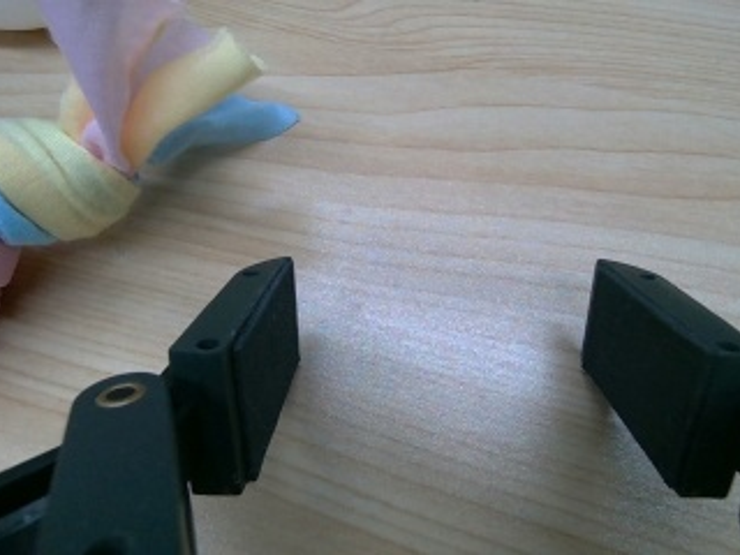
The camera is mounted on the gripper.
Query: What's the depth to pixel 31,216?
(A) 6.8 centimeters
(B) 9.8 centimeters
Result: (B) 9.8 centimeters
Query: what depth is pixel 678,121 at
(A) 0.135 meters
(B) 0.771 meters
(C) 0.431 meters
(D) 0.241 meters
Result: (A) 0.135 meters
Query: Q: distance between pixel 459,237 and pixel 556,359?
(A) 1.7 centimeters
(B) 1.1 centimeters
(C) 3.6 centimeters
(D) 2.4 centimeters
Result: (C) 3.6 centimeters
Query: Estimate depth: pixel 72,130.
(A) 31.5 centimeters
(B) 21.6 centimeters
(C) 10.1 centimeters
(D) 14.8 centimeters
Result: (C) 10.1 centimeters
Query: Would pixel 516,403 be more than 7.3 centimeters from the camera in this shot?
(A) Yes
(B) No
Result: (A) Yes
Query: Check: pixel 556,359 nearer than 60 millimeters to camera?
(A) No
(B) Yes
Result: (A) No
